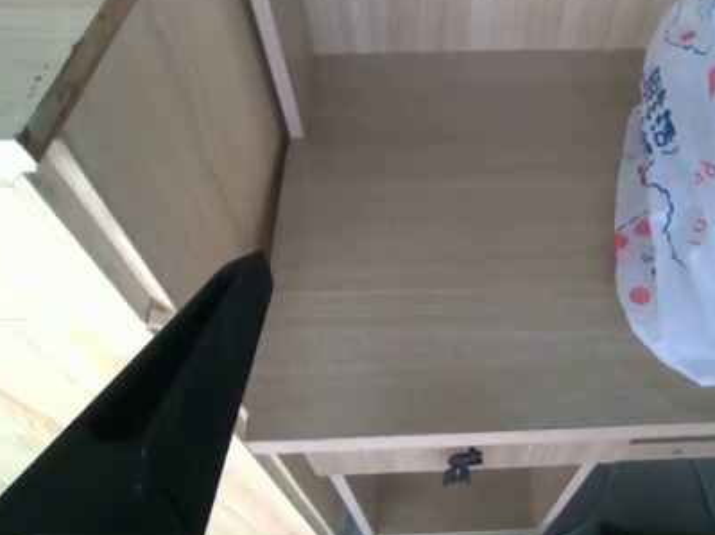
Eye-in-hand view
From the viewpoint of this photo, pixel (x=418, y=288) is 52.0 cm away.
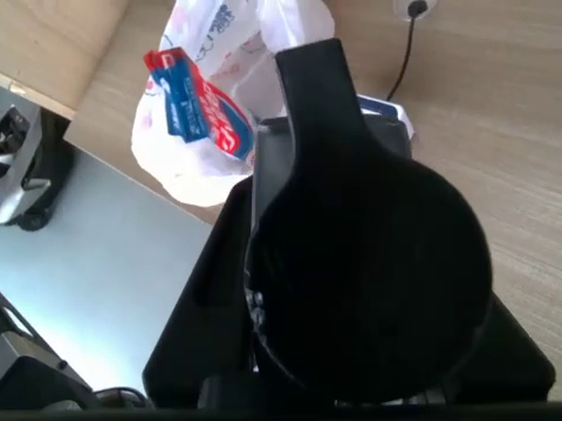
From the viewpoint of this photo, pixel (x=36, y=302) is 184.8 cm away.
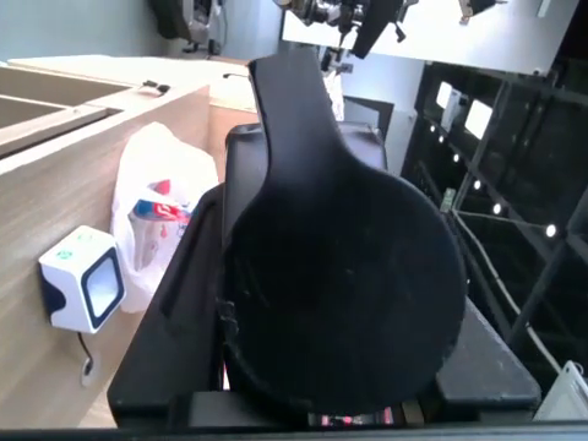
From the viewpoint of this photo, pixel (x=107, y=156) is 58.2 cm away.
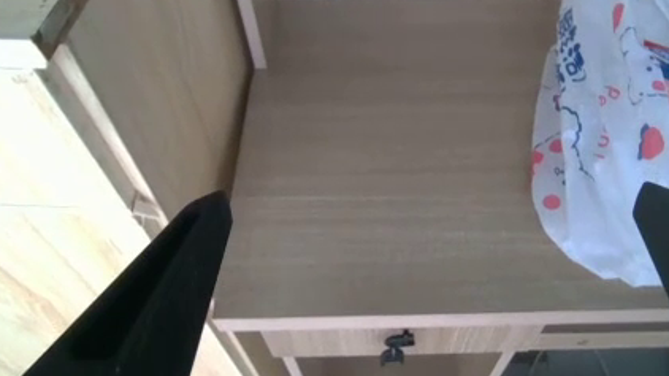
From the viewpoint of this photo, pixel (x=649, y=372) is 108.5 cm away.
